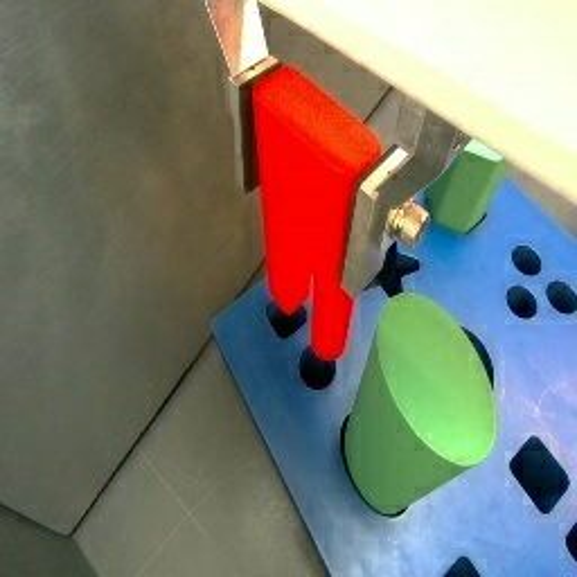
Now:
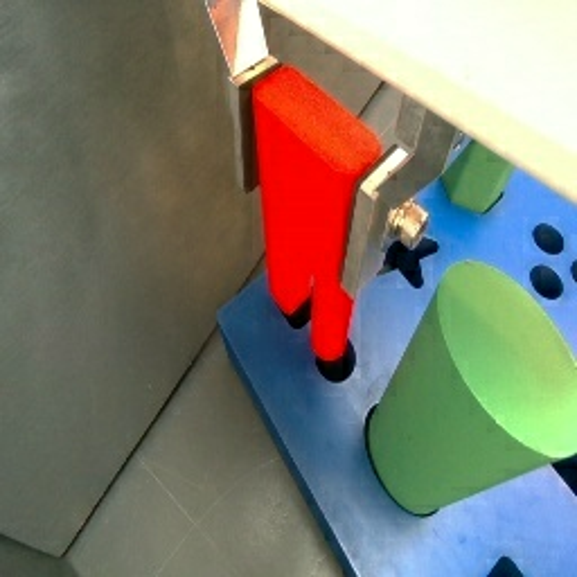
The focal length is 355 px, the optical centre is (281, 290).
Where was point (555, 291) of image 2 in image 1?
[529, 311]
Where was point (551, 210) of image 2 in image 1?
[531, 232]
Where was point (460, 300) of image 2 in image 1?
[399, 331]
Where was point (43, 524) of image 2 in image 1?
[54, 506]
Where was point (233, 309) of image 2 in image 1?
[226, 319]
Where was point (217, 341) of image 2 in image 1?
[214, 346]
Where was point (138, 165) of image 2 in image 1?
[142, 184]
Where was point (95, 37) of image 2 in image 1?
[105, 68]
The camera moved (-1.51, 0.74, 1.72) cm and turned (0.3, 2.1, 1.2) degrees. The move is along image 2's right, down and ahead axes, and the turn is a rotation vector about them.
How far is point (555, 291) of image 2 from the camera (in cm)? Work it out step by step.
Match in image 1: (529, 311)
Lens distortion: small
Without the rotation = (529, 311) rotated by (-0.3, -2.1, -1.2) degrees = (511, 307)
Shift in x = 511 - 555 = -44 px
Pixels from centre = 511 - 281 = 230 px
Depth = (focal length × move right - pixels from centre × move ahead) / shift = (355 × (-1.51) - 230 × 1.72) / (-44) = (-536.05 - 395.6) / (-44) = -931.65 / (-44) = 21.2 cm
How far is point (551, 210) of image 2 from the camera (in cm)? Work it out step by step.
Match in image 1: (531, 232)
Lens distortion: small, but non-square pixels can throw off triangulation
Depth ≈ 23.2 cm
